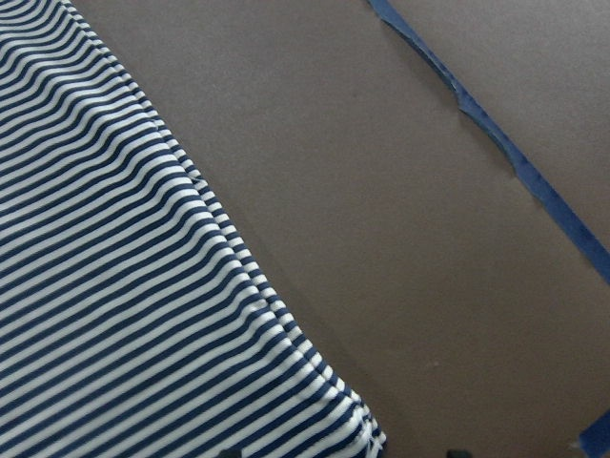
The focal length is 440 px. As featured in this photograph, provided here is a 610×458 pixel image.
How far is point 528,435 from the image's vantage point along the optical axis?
0.560 feet

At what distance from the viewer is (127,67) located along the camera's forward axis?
222 mm

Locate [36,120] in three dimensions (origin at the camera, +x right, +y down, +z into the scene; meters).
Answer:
(-0.128, -0.051, 0.209)

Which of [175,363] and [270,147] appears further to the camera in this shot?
[270,147]

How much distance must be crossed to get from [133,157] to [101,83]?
0.157ft

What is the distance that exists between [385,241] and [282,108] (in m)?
0.08

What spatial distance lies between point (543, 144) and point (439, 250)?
7.7 centimetres

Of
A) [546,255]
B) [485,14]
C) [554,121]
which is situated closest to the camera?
[546,255]

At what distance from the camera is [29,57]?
21.8 cm

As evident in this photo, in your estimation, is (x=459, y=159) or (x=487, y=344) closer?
(x=487, y=344)

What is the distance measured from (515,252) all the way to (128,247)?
0.17m

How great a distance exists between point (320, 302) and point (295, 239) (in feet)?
0.10

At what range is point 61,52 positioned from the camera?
8.70 inches

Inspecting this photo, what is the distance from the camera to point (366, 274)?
0.19 metres

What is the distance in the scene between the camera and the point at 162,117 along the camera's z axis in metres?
0.21

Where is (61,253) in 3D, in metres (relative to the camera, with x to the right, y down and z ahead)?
(-0.105, 0.011, 0.188)

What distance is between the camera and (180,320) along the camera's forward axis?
0.18 metres

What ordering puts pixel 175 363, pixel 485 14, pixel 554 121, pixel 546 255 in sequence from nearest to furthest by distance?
pixel 175 363, pixel 546 255, pixel 554 121, pixel 485 14

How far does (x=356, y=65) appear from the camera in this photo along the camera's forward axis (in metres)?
0.23

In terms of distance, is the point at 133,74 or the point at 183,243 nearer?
the point at 183,243

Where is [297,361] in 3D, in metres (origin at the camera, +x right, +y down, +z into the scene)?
(-0.003, 0.052, 0.172)

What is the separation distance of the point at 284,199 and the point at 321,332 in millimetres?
61

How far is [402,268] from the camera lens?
0.627ft
